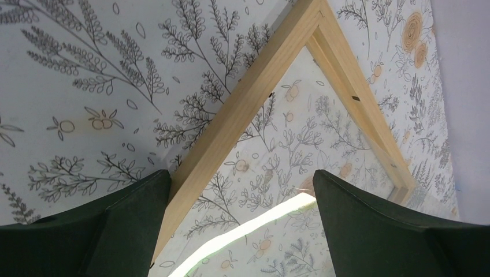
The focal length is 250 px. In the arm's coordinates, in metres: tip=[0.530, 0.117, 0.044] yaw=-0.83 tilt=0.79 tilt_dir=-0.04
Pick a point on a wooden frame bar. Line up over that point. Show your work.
Wooden frame bar: at (308, 28)
Going straight down, the gripper lands at: (226, 162)
Offset right in the image ≈ 0.061 m
Offset up in the image ≈ 0.083 m
Image right, in the arm's axes = (cos(yaw), sin(yaw)) = (cos(-0.83), sin(-0.83)) = (0.675, -0.738)
Image up, in the arm's axes = (-sin(yaw), cos(yaw)) = (0.738, 0.675)
Move = offset right × image right + offset up × image up = 0.061 × (0.675, -0.738) + 0.083 × (0.738, 0.675) = (0.102, 0.011) m
Target = tip + move = (0.530, 0.117) + (0.102, 0.011) = (0.632, 0.128) m
Distance to move = √(0.102² + 0.011²) = 0.103 m
Lined up to begin with (within 0.02 m)? 0.103 ≥ 0.02, so no
